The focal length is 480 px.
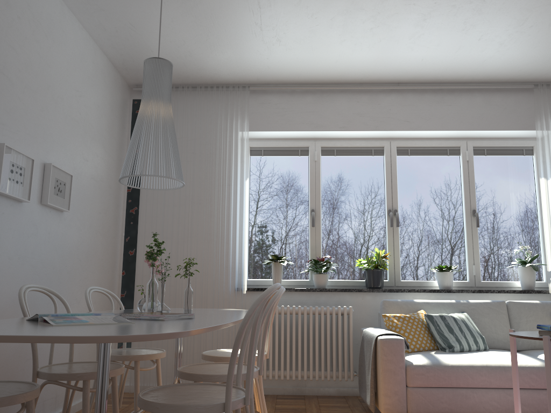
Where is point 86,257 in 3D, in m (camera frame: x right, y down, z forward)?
(-1.49, 0.34, 3.77)

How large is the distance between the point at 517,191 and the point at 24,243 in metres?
4.35

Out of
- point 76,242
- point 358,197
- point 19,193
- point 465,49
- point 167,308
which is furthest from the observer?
point 358,197

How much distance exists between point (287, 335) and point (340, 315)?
1.62 ft

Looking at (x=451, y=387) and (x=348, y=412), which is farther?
(x=348, y=412)

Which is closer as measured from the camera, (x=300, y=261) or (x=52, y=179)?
(x=52, y=179)

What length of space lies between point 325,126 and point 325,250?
122cm

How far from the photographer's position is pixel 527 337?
96.7 inches

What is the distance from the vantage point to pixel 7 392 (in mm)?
1763

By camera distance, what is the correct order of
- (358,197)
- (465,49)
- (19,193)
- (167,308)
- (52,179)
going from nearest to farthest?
(167,308) → (19,193) → (52,179) → (465,49) → (358,197)

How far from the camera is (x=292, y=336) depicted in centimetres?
432

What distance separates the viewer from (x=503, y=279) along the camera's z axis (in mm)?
4592

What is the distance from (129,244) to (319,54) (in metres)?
2.46

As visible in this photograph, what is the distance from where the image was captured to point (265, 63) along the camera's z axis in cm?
424

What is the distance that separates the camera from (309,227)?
4.74m

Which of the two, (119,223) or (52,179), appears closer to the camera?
(52,179)

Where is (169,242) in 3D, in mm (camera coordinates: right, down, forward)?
(-986, 260, 4427)

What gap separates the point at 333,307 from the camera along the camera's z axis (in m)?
4.13

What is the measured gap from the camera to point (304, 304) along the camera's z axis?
14.3 feet

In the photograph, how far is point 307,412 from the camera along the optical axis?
3.61m

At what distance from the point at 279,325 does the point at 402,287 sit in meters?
1.25

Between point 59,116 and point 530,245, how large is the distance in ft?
14.1

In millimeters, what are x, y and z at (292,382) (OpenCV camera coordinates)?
(151, 1494, 4259)
